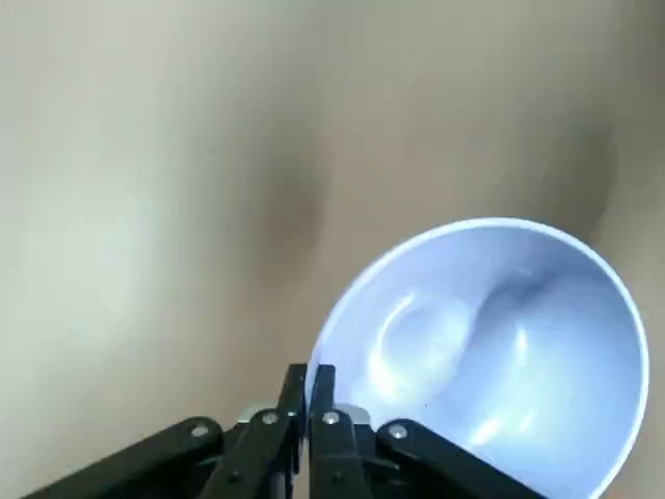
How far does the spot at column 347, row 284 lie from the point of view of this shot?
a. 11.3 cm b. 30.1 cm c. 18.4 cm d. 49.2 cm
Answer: b
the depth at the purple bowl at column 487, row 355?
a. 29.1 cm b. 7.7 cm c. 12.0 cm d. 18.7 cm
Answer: d
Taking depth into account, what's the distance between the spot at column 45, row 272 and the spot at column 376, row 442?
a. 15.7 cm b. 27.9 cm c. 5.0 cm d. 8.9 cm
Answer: b
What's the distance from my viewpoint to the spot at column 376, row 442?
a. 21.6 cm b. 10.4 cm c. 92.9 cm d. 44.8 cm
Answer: b
